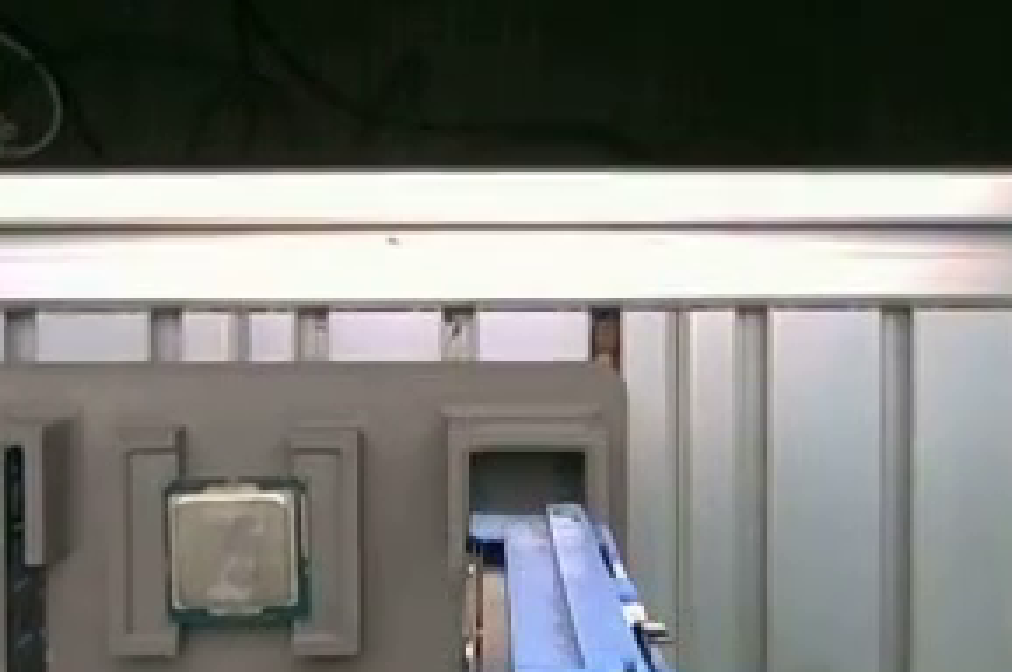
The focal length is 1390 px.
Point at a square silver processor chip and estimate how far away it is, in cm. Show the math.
Position in the image: (236, 530)
Opposite edges: (236, 481), (236, 621)
Size in the image = 621 − 481 = 140 px
Actual size ≈ 3.7 cm
Distance from the camera = focal length × actual size ÷ size in the image = 1390 × 3.7 ÷ 140 = 36.7 cm
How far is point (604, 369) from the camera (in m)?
0.37
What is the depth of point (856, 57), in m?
1.23
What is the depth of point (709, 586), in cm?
38.1
